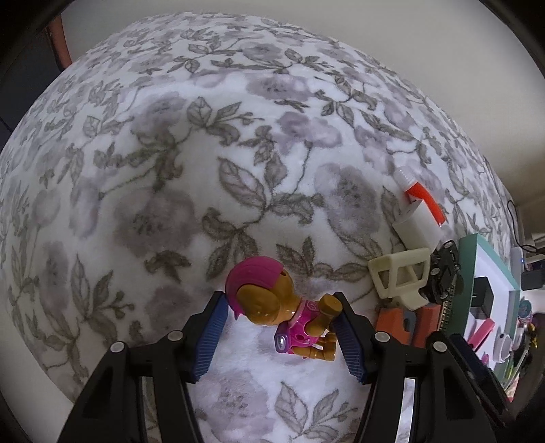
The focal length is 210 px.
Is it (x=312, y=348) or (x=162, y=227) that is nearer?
(x=312, y=348)

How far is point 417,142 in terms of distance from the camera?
215 mm

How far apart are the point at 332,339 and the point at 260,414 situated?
8.7 centimetres

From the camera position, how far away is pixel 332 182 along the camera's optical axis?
0.174m

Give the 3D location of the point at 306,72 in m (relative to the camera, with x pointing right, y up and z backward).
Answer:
(0.040, 0.222, -0.210)

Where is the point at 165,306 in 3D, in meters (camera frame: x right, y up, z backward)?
(-0.078, -0.047, -0.127)

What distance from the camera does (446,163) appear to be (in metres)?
0.222

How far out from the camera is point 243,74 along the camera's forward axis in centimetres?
18.6

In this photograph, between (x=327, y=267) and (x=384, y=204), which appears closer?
(x=327, y=267)

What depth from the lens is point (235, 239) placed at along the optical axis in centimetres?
14.8

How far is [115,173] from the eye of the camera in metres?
0.140

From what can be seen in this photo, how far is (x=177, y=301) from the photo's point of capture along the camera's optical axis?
0.427 feet

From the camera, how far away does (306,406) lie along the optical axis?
0.126 m

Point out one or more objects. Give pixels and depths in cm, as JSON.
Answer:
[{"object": "white block", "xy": [417, 228], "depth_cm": 15.2}, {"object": "floral blanket", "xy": [170, 170], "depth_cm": 15.0}, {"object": "red-and-white tube", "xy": [422, 198], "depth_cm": 16.9}]

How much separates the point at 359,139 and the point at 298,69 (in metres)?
0.134

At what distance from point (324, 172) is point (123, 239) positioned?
177 mm

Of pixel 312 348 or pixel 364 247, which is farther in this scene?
pixel 364 247

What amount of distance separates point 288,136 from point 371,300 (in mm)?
163
